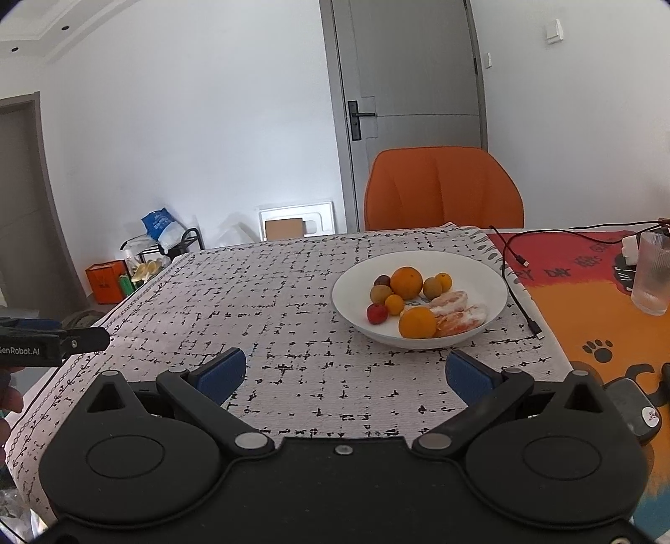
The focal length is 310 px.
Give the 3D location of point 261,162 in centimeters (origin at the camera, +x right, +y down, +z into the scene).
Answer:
(-49.8, -69.1, 175.5)

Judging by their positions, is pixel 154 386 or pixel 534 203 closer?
pixel 154 386

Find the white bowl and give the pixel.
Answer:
[359,294]

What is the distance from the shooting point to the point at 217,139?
5.576 ft

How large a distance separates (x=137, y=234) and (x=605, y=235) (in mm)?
2639

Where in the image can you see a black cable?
[534,326]

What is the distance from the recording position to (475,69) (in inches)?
55.11

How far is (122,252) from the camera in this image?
6.093 ft

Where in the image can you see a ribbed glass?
(651,278)

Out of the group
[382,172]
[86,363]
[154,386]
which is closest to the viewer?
[154,386]

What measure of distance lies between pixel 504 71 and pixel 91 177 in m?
2.885

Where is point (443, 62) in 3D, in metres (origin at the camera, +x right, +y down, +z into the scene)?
(0.562, -1.217, 1.407)

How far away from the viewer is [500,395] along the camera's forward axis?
0.234ft

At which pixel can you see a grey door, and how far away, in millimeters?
[414, 84], 1486 millimeters

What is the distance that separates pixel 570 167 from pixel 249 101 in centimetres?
168.1

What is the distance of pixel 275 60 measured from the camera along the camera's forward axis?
1.468m

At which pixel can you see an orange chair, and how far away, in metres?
(443, 188), 0.868 metres

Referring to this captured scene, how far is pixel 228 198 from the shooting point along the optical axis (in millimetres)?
1863

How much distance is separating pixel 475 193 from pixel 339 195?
108.0 cm

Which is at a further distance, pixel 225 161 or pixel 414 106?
pixel 225 161

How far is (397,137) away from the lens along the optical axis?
1.631m

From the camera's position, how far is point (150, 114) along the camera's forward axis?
1611 mm

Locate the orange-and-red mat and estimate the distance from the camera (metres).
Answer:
[594,301], 0.336 metres
